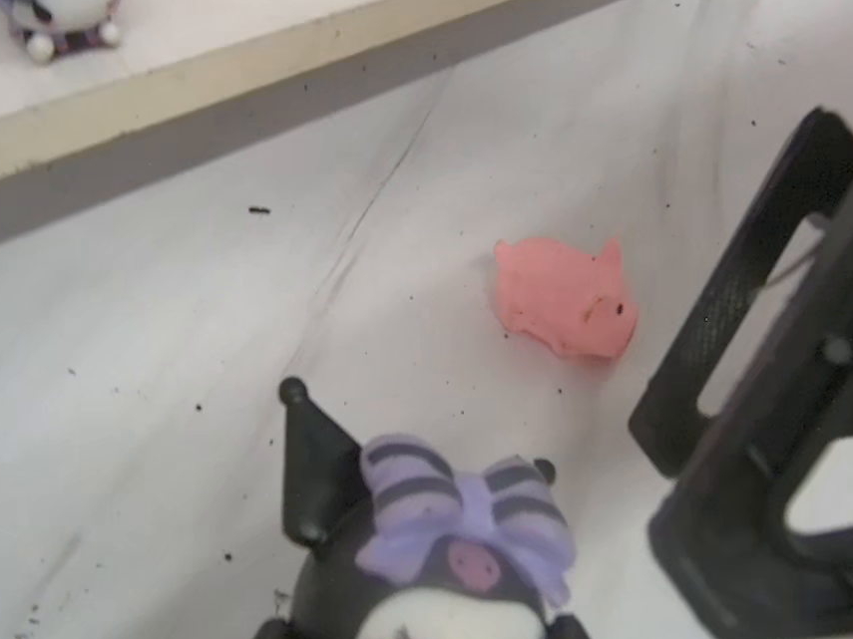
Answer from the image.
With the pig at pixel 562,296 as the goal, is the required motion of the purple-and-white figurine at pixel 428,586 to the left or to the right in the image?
right
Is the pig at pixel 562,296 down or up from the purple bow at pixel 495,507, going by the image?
up
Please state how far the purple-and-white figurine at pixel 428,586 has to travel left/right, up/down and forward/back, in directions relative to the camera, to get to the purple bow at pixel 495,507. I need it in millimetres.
right 9 mm, up 6 mm, forward 10 mm
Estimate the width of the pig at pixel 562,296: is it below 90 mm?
yes
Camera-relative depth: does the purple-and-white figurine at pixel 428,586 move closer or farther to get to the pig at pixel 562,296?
farther
